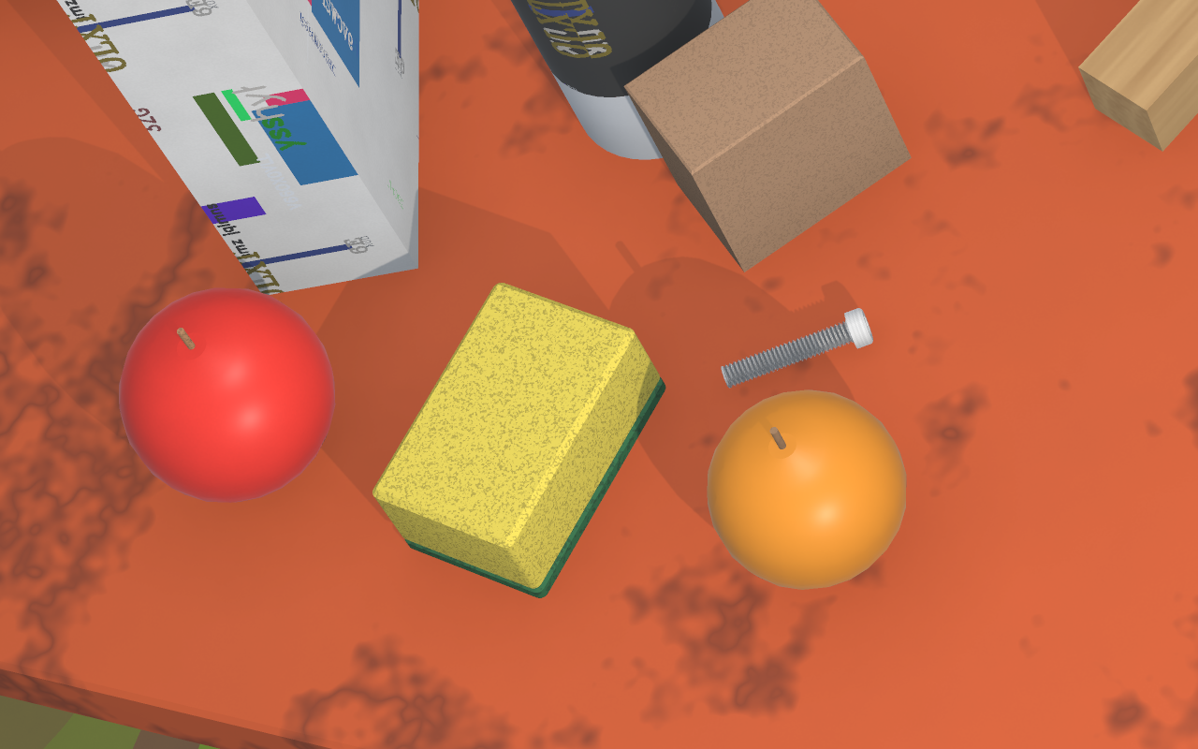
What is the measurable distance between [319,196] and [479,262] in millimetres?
66

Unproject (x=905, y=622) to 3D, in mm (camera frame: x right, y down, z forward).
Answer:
(97, 78, 1636)

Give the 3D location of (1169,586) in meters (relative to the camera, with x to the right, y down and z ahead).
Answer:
(0.178, 0.066, 1.614)

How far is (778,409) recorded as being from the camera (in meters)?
1.62

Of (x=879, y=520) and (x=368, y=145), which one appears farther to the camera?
(x=368, y=145)

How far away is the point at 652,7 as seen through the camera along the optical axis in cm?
168.8

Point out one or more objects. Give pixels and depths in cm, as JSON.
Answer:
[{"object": "bolt", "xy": [801, 348], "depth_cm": 168.6}, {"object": "sponge", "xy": [519, 439], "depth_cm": 166.6}]

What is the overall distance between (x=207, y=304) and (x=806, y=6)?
0.720ft

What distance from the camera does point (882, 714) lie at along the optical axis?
1.62 meters

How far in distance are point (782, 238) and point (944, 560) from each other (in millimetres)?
136

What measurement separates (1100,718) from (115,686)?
335 millimetres

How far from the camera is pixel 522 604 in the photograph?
168.1 cm

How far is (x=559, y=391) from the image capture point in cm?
167.0

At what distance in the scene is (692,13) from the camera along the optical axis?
1709 millimetres

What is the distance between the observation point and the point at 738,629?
1652 millimetres

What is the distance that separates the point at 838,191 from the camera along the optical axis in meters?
1.71

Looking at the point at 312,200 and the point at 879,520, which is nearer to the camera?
the point at 879,520
